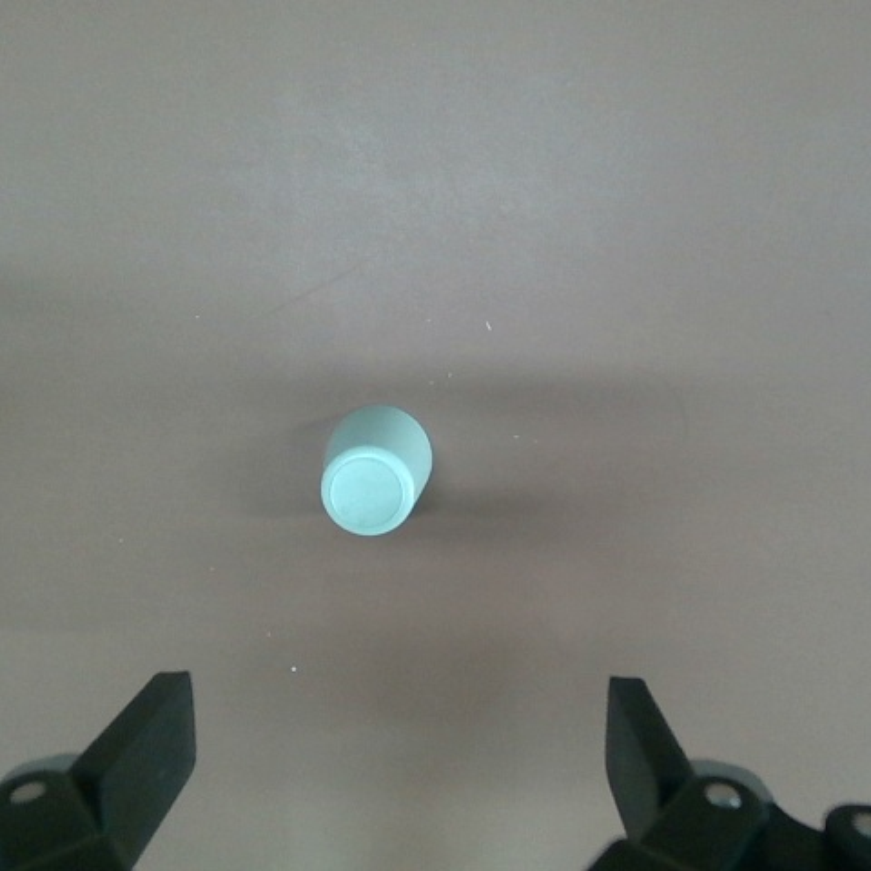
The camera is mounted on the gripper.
the blue cup camera distance (cm)	41
wrist-cam fingertip alignment to the blue cup (cm; count right and down as positive)	[-3, -2]
